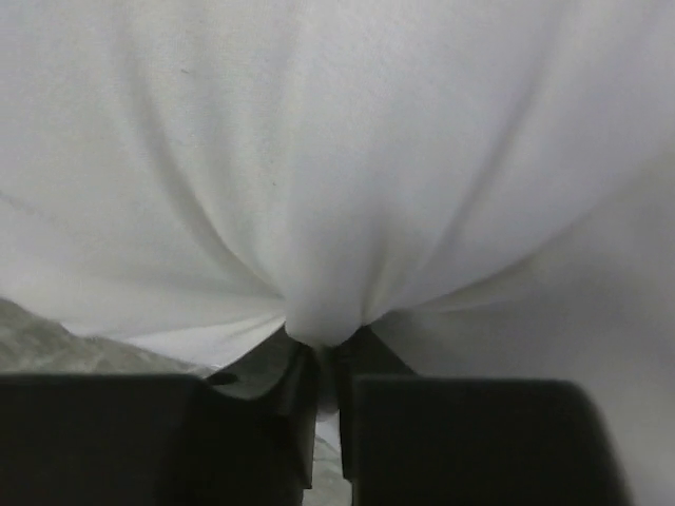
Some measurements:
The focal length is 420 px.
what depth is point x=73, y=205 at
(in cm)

13.9 centimeters

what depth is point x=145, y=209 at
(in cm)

13.8 centimeters

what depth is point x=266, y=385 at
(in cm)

7.0 centimeters

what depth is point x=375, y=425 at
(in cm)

3.2 centimeters

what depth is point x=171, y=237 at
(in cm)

14.0 centimeters

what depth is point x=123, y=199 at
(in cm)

13.8 centimeters

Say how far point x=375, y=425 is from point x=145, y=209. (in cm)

13.0 centimeters

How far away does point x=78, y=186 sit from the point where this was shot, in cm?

13.7 centimeters

